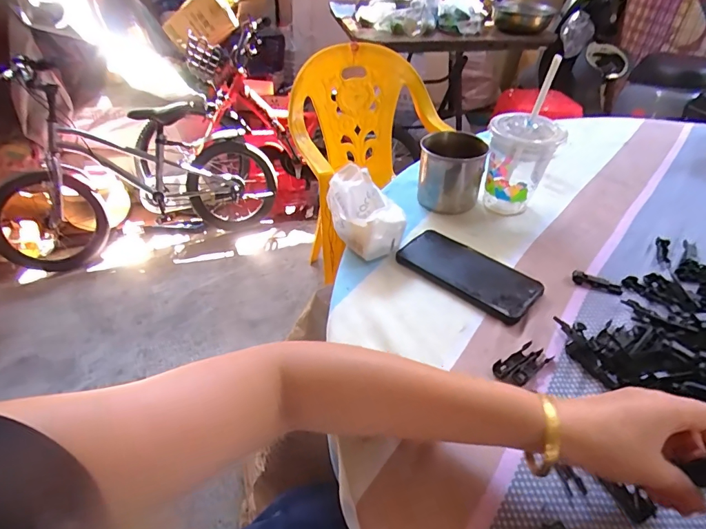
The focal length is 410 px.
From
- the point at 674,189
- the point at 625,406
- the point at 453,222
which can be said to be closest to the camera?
the point at 625,406

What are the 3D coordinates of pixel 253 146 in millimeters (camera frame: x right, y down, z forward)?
(-408, -484, 1692)

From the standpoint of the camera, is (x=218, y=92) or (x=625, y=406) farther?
(x=218, y=92)

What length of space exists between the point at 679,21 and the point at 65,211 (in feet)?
9.391

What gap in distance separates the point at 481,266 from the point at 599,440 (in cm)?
26.8

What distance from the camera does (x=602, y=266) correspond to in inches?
20.17

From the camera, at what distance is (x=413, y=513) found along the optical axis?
0.308 metres

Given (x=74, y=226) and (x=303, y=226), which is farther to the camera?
(x=303, y=226)

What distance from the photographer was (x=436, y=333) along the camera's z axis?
435 millimetres

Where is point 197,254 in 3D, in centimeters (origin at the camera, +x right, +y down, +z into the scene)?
(-62.9, -4.0, 167.3)

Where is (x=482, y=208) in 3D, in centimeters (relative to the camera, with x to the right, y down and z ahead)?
(19.1, -8.2, 60.7)

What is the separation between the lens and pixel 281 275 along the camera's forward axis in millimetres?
1660

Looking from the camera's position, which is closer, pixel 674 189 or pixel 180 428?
pixel 180 428

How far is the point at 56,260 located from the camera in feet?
5.046

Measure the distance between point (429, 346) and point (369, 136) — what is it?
4.016ft

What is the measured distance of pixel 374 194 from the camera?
0.559 metres

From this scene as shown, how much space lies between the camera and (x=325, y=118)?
1368mm

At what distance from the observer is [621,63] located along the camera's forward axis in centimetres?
190.3

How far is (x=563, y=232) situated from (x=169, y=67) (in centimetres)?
170.7

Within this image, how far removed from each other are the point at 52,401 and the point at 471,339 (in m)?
0.353

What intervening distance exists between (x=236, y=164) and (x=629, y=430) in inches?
67.46

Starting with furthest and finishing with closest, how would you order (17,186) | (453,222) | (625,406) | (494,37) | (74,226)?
1. (494,37)
2. (74,226)
3. (17,186)
4. (453,222)
5. (625,406)

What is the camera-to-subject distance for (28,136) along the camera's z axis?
142.1cm
